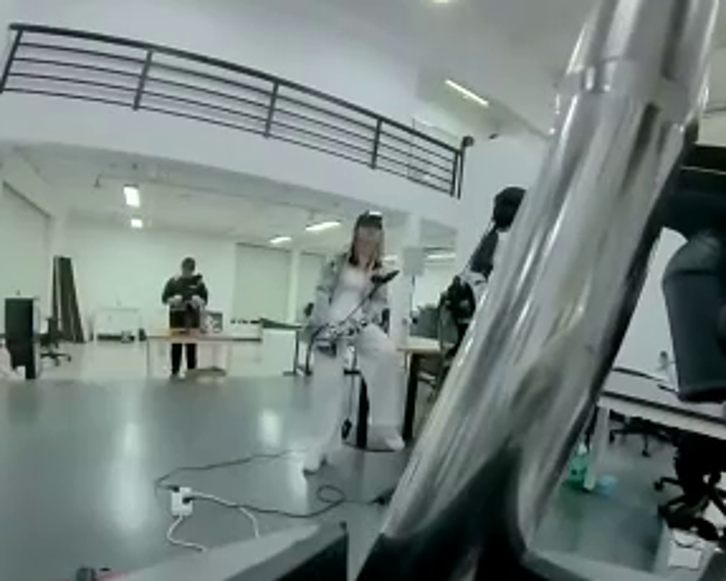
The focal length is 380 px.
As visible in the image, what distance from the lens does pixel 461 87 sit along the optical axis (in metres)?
6.386

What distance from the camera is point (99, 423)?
2.474 m

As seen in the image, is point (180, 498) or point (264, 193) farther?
point (264, 193)

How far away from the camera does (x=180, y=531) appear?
1.329 m

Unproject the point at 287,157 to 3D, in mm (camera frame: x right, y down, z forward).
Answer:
(-930, -1612, 4607)

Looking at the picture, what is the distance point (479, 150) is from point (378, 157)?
5.520ft

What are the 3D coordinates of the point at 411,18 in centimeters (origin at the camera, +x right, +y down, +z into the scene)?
(58.1, -402.9, 508.7)

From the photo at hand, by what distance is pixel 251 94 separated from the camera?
447.3 centimetres

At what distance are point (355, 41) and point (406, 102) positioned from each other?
116.7 cm

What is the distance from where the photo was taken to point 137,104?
12.404 ft

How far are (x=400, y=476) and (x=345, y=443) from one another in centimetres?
60.4

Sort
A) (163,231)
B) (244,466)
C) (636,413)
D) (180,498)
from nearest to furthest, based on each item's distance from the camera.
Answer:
1. (636,413)
2. (180,498)
3. (244,466)
4. (163,231)

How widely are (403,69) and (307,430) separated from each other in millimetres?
5500

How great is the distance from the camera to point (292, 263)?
7.977 meters

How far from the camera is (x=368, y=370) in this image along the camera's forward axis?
7.234ft

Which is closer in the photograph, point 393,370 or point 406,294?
point 393,370

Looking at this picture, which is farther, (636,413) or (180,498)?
(180,498)

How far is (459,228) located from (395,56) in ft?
9.492

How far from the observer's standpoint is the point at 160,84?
154.27 inches

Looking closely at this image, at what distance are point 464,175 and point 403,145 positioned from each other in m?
1.113

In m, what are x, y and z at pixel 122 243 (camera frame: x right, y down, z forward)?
(-4.594, -0.981, 6.911)

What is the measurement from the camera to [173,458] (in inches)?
80.40

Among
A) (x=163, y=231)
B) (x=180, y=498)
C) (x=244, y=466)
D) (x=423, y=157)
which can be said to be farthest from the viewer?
(x=163, y=231)
